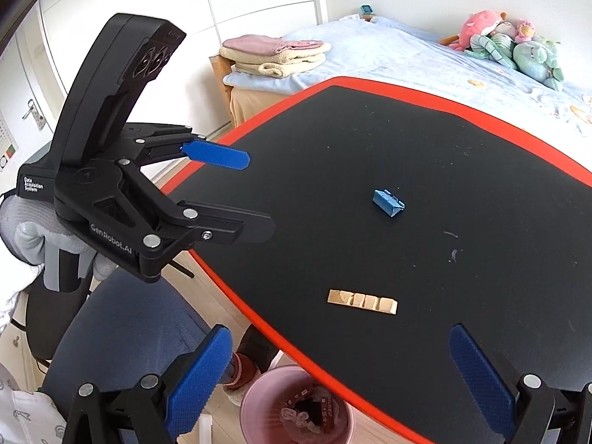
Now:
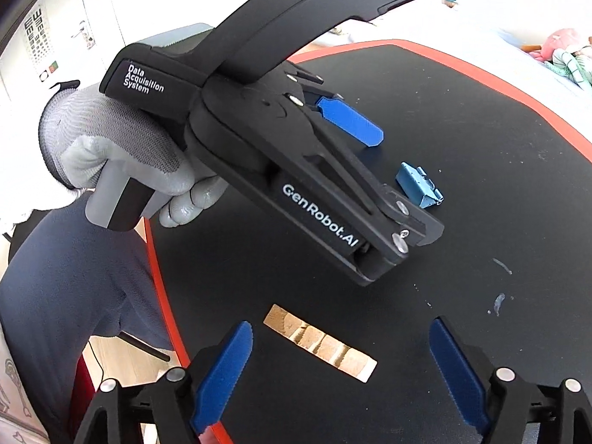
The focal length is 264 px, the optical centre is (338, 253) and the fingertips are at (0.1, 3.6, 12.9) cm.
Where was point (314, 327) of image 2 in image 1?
[358, 293]
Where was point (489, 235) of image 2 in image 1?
[438, 218]
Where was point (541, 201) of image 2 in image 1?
[470, 186]
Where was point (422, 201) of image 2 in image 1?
[393, 211]
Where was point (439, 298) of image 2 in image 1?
[418, 260]
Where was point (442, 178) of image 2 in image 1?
[401, 192]
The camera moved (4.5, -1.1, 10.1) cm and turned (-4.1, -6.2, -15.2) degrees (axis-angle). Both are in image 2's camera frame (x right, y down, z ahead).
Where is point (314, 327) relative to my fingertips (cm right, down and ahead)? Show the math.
In image 1: (358, 293)
Lens distortion: small
Corrected for the turn = (358, 293) rotated by (4.1, 6.2, 15.2) degrees = (378, 282)
Parallax in x = 378 − 314 = 64 px
Pixels from centre = 378 − 338 = 40 px
Depth = (focal length × move right − pixels from centre × move ahead) ÷ parallax = (264 × 4.5 − 40 × 10.1) ÷ 64 = (1188 − 404) ÷ 64 = 784 ÷ 64 = 12.2 cm
Right of the camera ≈ -1.2 cm
Down from the camera ≈ 3.6 cm
From the fingertips = (right, down, depth) − fingertips = (-1.2, 3.6, 12.2) − (0.1, 3.6, 12.9) = (-1.3, 0.0, -0.7) cm
Would the fingertips close on that exact spot? yes
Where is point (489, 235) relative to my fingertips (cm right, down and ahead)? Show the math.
In image 1: (438, 218)
Lens distortion: too large to triangulate
Depth ≈ 15.3 cm
Right of the camera ≈ 9.9 cm
Down from the camera ≈ -1.2 cm
From the fingertips = (right, down, depth) − fingertips = (9.9, -1.2, 15.3) − (0.1, 3.6, 12.9) = (9.8, -4.8, 2.4) cm
Would the fingertips close on that exact spot? no
